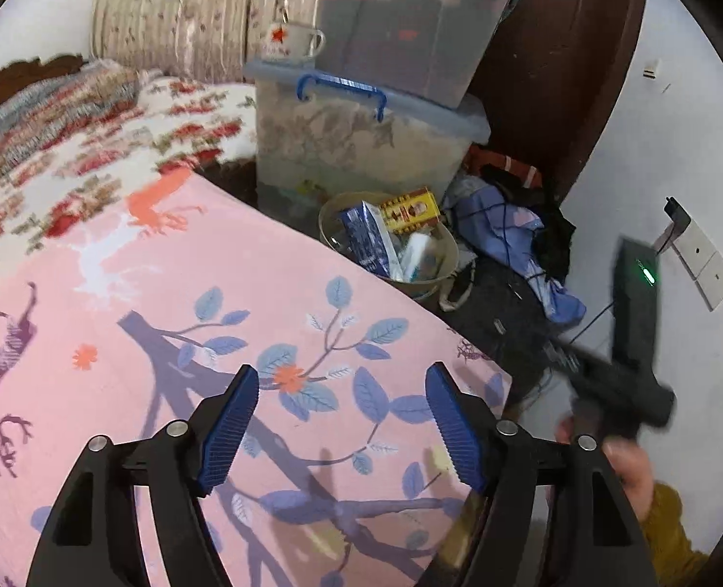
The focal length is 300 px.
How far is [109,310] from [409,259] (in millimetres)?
393

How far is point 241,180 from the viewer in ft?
2.048

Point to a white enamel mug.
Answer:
(289,41)

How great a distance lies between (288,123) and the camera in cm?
48.2

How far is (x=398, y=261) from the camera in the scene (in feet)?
1.452

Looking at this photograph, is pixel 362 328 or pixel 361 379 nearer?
pixel 361 379

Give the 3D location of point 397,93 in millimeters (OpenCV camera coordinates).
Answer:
(61, -310, 384)

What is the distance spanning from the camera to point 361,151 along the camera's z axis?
47.9 centimetres

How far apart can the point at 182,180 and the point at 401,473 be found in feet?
1.681

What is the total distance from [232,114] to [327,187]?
60.2cm

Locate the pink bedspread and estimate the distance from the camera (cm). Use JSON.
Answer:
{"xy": [158, 359], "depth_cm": 21.1}

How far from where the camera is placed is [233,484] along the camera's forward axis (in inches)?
6.55

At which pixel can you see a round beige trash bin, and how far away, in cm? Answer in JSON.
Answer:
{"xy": [426, 286], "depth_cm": 38.4}

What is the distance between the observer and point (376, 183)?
20.33 inches

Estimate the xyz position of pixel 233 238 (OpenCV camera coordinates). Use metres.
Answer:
(-0.155, -0.068, 0.335)

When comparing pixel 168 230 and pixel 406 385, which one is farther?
pixel 168 230

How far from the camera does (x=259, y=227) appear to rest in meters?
0.354

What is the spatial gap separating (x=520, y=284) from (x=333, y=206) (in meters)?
0.570

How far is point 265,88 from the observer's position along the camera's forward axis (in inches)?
17.50

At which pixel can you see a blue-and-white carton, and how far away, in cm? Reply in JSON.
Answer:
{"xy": [366, 238], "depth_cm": 39.8}

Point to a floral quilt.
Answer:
(85, 131)

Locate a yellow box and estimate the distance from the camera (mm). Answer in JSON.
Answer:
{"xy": [412, 210], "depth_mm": 453}

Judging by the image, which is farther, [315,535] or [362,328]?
[362,328]
